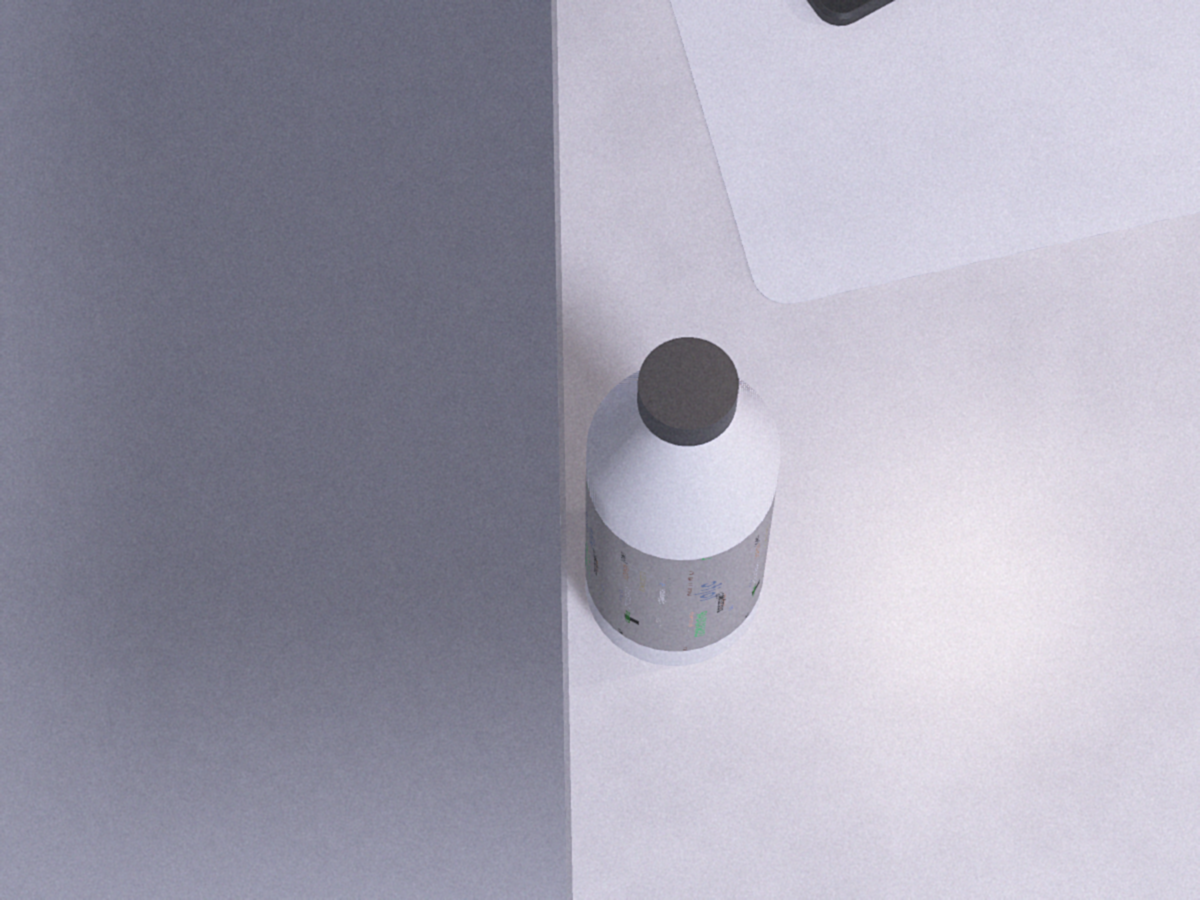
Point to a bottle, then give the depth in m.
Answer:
[679,505], 1.049 m

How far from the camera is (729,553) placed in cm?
107.9

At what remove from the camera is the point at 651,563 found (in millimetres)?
1081

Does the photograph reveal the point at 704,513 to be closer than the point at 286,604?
Yes

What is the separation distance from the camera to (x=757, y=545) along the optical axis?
1097 millimetres

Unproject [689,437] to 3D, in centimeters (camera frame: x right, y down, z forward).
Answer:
(2.6, -0.4, 102.3)

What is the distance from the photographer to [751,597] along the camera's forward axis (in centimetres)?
114.2

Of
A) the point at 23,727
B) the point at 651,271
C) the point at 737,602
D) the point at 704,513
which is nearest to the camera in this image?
the point at 704,513

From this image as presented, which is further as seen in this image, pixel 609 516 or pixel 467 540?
pixel 467 540

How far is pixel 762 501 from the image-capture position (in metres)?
1.063

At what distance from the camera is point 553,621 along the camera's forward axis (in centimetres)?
202.9

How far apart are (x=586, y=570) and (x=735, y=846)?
0.104m

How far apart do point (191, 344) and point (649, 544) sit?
106.6 centimetres

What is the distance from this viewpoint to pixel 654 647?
115.1 cm

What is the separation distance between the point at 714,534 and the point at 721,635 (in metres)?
0.099

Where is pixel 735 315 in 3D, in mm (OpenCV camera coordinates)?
(48, -47, 1217)

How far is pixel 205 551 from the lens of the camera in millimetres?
2045

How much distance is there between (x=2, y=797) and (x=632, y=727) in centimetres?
90.6
